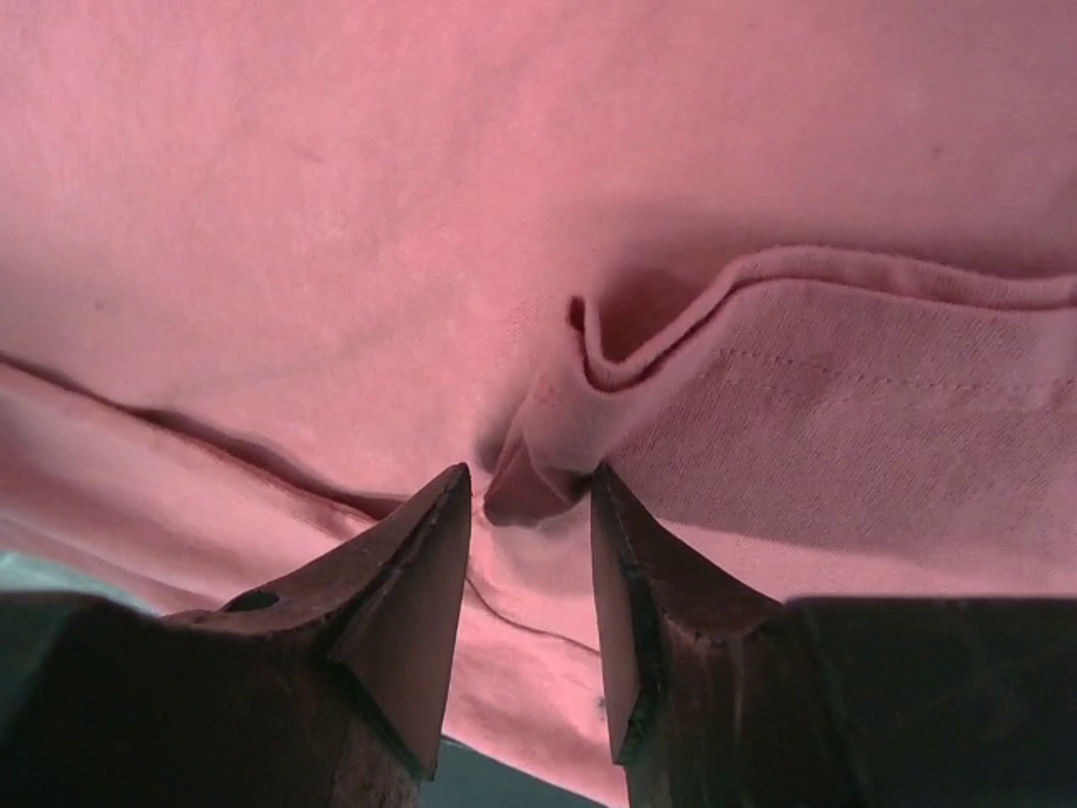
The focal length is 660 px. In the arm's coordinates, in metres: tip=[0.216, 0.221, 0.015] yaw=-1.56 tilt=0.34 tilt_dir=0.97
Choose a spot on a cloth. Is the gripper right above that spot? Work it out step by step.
Cloth: at (742, 251)
Spot straight below the gripper: (528, 482)
Error right in the picture ≈ 0.038 m
Error up in the picture ≈ 0.060 m
Picture right, in the arm's axes = (cos(yaw), sin(yaw)) = (cos(-1.56), sin(-1.56)) = (0.011, -1.000)
Picture up, in the arm's axes = (-sin(yaw), cos(yaw)) = (1.000, 0.011)
Move = error right * picture right + error up * picture up = 0.038 * (0.011, -1.000) + 0.060 * (1.000, 0.011) = (0.060, -0.037) m
New position = tip + move = (0.216, 0.221) + (0.060, -0.037) = (0.276, 0.184) m
Length of the move = sqrt(0.060^2 + (-0.037)^2) = 0.070 m
Lined up (within 0.02 m)? 0.070 >= 0.02, so no
